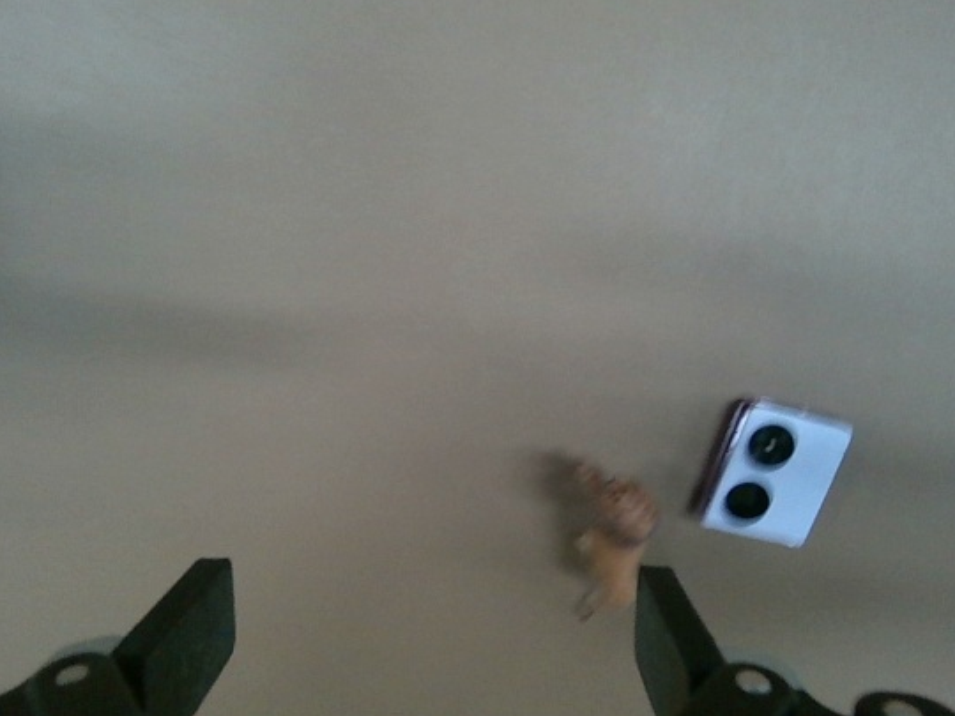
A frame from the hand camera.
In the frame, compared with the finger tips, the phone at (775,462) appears higher.
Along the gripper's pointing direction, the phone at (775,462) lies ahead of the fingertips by 0.260 metres.
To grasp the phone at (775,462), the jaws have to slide right.
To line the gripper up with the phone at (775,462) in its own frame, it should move 0.195 metres right and 0.033 metres down.
